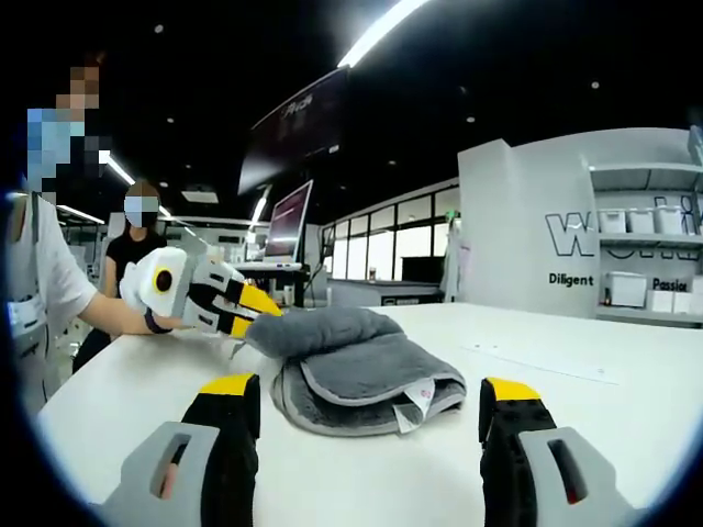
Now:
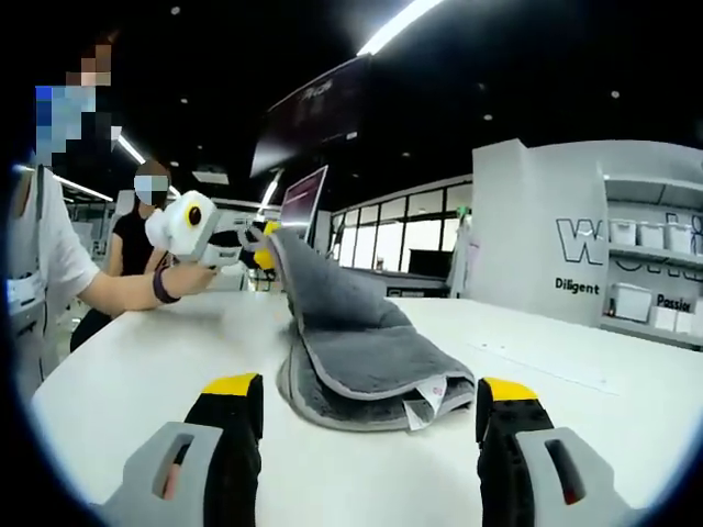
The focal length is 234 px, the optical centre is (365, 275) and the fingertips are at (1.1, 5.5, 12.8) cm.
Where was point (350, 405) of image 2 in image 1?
[341, 412]
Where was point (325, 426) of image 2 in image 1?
[317, 433]
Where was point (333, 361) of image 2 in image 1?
[323, 371]
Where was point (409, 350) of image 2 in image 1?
[397, 356]
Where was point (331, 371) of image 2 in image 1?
[321, 381]
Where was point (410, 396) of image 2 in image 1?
[399, 401]
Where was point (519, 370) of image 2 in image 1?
[513, 369]
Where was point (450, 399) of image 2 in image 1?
[439, 400]
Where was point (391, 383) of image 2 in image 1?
[379, 389]
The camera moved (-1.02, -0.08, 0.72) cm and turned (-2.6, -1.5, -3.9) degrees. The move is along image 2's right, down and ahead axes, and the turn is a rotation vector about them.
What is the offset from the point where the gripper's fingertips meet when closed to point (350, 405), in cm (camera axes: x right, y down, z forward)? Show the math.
Same point in image 1: (341, 412)
Lens distortion: too large to triangulate
Depth by eye ≈ 15.6 cm
Right of the camera ≈ -1.1 cm
Down from the camera ≈ 9.8 cm
Offset = (right, down, depth) − fingertips = (-1.1, 9.8, 15.6) − (1.1, 5.5, 12.8) = (-2.2, 4.3, 2.8) cm
Between the fingers? no
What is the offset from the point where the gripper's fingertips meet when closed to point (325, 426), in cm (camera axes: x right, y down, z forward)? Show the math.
Same point in image 1: (317, 433)
Lens distortion: too large to triangulate
Depth by eye ≈ 14.1 cm
Right of the camera ≈ -2.9 cm
Down from the camera ≈ 10.9 cm
Offset = (right, down, depth) − fingertips = (-2.9, 10.9, 14.1) − (1.1, 5.5, 12.8) = (-4.0, 5.4, 1.3) cm
Between the fingers? no
